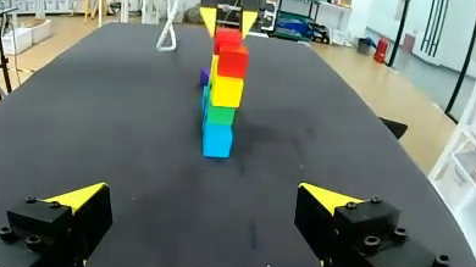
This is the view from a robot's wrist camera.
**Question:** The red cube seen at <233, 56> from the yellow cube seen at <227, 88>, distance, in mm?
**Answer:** Approximately 35 mm.

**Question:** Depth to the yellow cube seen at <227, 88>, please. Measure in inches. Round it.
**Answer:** Approximately 11 in.

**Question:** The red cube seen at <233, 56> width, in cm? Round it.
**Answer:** Approximately 3 cm.

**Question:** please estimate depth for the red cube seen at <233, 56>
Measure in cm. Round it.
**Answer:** Approximately 27 cm.

